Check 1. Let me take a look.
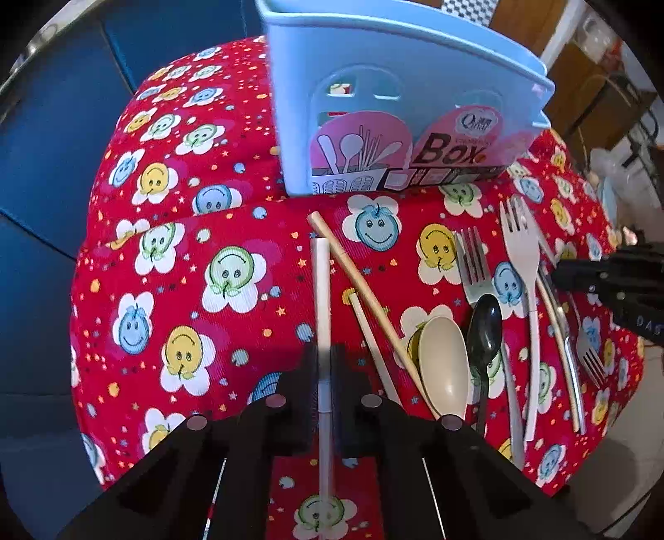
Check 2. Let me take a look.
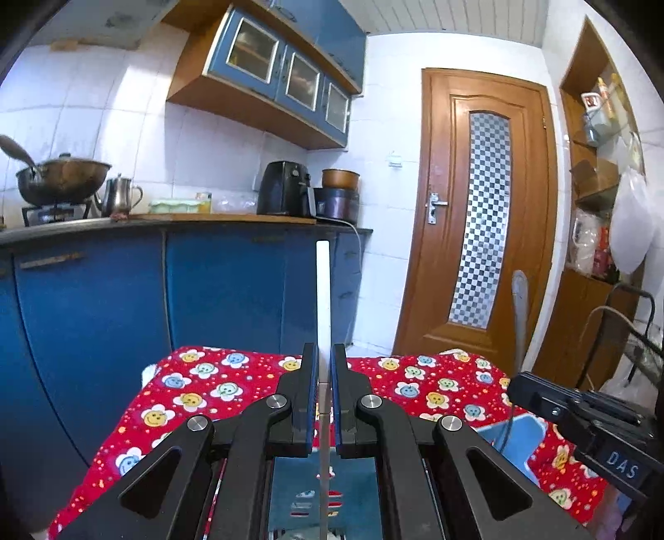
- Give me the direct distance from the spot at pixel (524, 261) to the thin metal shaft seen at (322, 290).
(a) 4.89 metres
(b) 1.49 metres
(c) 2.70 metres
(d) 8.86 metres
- b
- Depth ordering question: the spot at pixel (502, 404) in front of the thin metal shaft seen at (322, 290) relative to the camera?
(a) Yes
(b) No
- b
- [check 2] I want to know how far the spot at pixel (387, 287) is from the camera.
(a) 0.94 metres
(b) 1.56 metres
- b
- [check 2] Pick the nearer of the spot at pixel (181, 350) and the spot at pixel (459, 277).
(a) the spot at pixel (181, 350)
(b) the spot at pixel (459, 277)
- a
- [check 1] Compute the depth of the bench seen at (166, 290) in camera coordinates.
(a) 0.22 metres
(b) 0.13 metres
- b
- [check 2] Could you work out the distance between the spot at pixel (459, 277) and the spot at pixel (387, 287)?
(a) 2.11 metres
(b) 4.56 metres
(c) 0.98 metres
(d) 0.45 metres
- d
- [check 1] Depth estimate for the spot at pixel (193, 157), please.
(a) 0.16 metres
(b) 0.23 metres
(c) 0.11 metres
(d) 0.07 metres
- a
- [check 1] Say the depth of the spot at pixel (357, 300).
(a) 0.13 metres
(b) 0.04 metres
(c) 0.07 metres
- a
